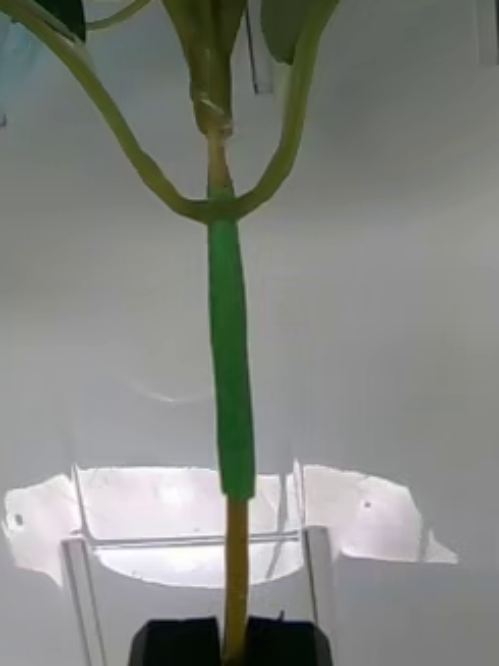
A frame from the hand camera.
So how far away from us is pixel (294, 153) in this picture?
Roughly 16.8 cm from the viewpoint.
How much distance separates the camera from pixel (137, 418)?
Pixel (137, 418) sits about 19.4 cm away.
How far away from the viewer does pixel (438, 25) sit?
Close to 15.9 cm.
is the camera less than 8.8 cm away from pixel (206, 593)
No.
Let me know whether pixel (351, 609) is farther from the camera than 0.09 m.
Yes.
